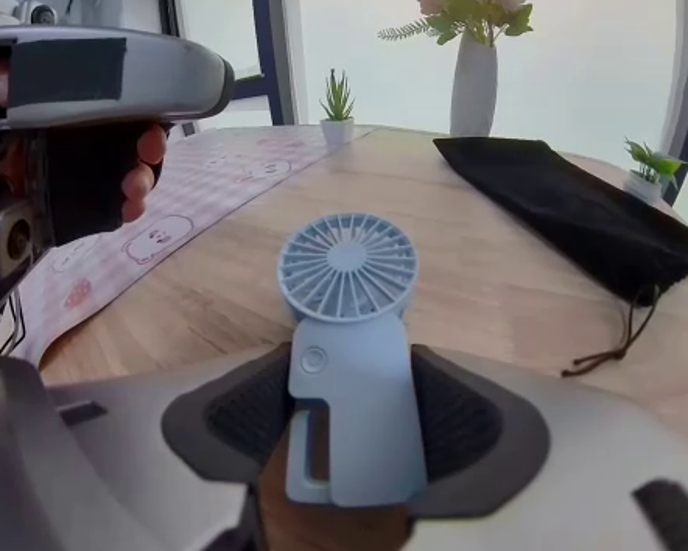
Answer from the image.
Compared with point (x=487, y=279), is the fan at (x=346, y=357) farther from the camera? No
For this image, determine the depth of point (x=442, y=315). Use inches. 5.3 in
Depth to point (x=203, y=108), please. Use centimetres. 6.4 cm
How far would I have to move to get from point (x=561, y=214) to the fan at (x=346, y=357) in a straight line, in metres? 0.253 m
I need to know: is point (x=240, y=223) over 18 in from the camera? No
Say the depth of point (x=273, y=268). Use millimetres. 175 mm
